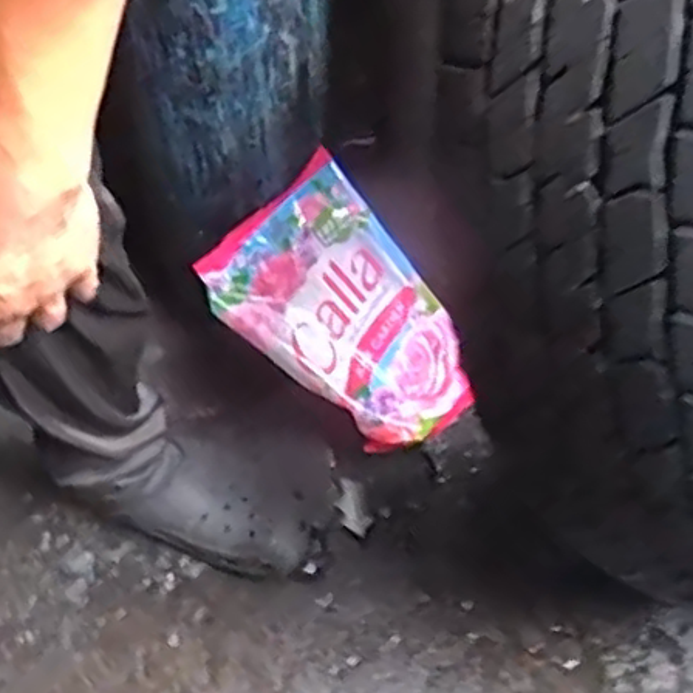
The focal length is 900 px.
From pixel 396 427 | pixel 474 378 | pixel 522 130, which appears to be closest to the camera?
pixel 522 130

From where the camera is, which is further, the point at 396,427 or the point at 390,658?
the point at 396,427

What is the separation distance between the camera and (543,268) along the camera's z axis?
1.566 ft

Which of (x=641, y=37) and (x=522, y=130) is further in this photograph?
(x=522, y=130)

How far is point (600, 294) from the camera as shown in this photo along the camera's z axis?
17.84 inches

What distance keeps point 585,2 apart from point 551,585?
1.970 feet

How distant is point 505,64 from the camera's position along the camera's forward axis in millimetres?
471

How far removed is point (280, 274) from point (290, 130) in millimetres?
146

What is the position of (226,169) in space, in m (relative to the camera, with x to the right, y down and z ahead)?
(-0.111, -0.165, 0.849)

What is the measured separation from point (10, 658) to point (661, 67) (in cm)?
77.2

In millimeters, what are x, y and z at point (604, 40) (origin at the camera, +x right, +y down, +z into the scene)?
(123, -146, 426)

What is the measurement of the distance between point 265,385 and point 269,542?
0.202 m

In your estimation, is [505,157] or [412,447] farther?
[412,447]

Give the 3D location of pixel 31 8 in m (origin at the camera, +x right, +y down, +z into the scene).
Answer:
(-0.125, -0.134, 0.367)

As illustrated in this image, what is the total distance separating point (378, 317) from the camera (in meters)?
0.973

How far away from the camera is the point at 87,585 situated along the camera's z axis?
2.982 feet

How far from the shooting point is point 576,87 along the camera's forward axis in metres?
0.440

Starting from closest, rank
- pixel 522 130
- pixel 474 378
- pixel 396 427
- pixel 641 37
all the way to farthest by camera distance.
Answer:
1. pixel 641 37
2. pixel 522 130
3. pixel 474 378
4. pixel 396 427

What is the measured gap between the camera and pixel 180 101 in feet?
2.585

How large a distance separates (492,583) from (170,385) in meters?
0.398

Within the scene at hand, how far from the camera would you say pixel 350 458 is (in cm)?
97.4

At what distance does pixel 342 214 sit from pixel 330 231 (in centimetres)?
2.1

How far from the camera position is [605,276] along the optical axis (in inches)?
17.62
